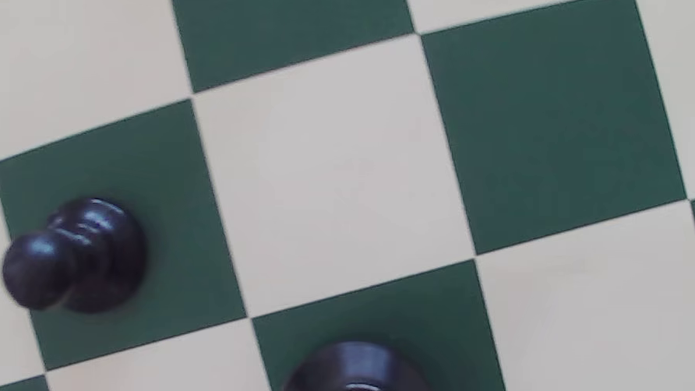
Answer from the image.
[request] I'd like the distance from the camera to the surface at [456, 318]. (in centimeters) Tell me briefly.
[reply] The z-distance from the camera to the surface at [456, 318] is 15.2 centimeters.
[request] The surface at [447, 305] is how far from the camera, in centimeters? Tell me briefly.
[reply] The surface at [447, 305] lies at roughly 15.2 centimeters from the camera.
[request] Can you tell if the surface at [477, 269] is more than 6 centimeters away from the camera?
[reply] Yep
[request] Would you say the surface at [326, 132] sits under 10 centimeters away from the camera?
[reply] Nope
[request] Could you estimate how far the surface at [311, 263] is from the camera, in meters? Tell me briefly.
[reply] The estimated depth of the surface at [311, 263] from the camera is 0.153 meters.
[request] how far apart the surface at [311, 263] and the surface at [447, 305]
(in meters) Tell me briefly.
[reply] The surface at [311, 263] and the surface at [447, 305] are 0.023 meters apart.
